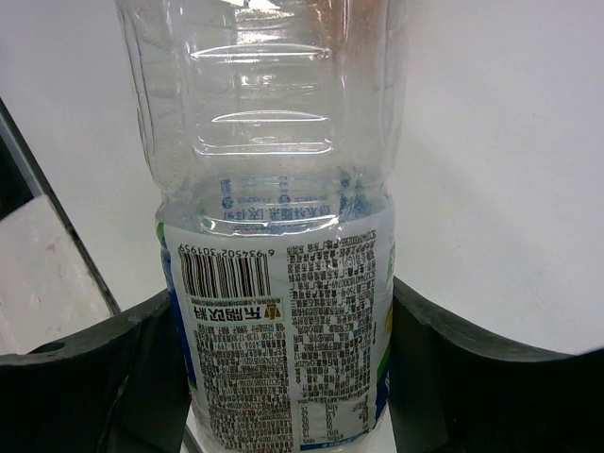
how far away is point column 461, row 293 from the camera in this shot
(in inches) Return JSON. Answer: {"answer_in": 10.8}
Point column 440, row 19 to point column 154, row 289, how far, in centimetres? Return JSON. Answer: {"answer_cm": 33.2}
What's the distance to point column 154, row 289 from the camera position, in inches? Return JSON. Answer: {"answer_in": 11.8}
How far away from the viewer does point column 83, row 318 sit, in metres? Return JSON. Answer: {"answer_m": 0.299}
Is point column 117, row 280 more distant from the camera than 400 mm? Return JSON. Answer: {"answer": false}
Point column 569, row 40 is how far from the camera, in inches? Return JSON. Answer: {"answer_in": 12.0}
